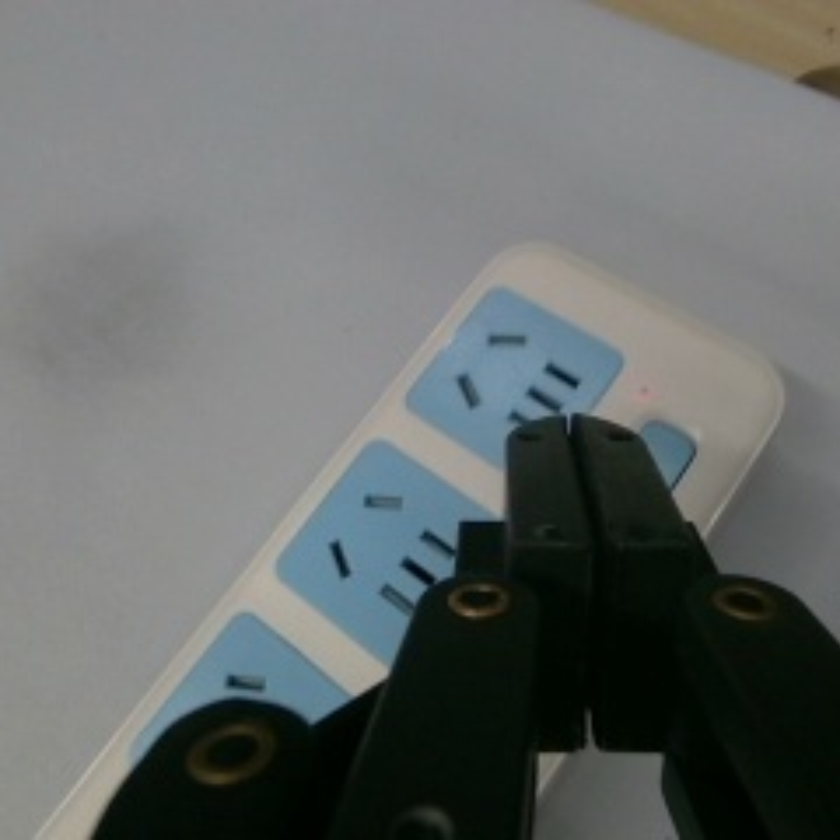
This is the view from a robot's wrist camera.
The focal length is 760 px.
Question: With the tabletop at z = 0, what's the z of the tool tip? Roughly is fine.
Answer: I'd estimate 6 centimetres.

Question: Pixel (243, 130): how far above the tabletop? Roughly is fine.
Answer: It's 0 centimetres up.

